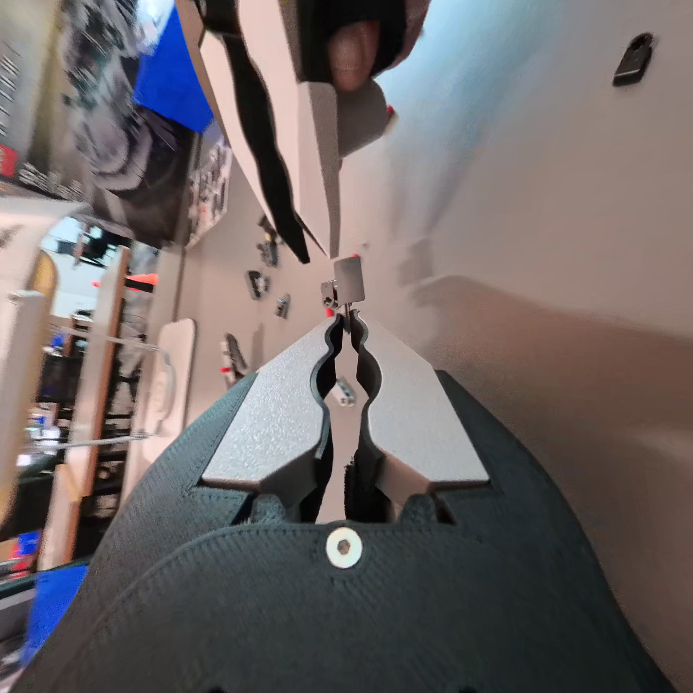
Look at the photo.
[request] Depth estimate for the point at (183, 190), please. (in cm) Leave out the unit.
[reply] 57.5
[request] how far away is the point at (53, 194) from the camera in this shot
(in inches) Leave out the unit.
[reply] 17.8
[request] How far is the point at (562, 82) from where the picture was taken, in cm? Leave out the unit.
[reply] 14.1
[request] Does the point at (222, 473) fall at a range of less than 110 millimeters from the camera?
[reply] yep
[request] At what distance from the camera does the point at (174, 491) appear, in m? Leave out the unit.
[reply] 0.061
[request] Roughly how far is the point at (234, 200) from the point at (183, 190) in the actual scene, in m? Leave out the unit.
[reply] 0.271
